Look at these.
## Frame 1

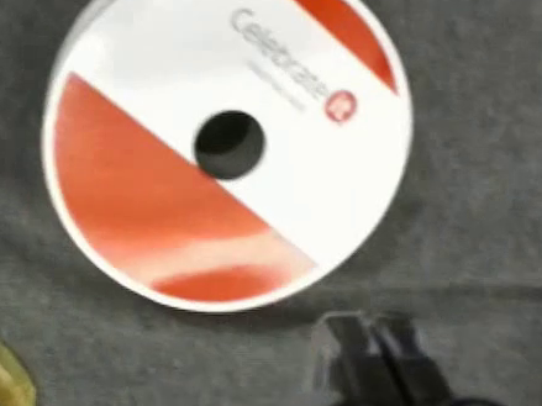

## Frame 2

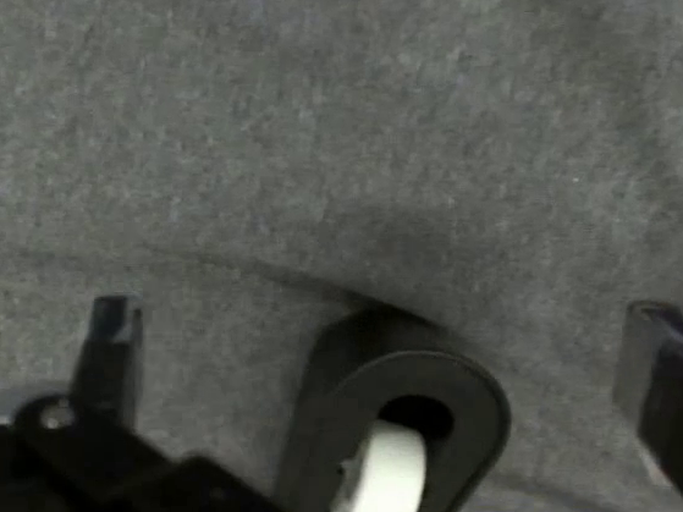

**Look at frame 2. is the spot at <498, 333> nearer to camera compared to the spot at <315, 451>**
No.

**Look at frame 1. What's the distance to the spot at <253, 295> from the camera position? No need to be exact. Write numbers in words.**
Twenty-six centimetres.

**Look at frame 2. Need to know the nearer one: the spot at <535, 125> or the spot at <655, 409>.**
The spot at <655, 409>.

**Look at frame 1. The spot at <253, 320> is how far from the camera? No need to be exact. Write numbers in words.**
Thirty centimetres.

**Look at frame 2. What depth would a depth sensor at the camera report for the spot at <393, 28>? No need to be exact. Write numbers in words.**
Thirty-three centimetres.

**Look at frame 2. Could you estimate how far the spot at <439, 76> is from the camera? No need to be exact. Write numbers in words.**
Thirty-four centimetres.

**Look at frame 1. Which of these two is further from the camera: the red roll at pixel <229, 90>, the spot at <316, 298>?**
The spot at <316, 298>.

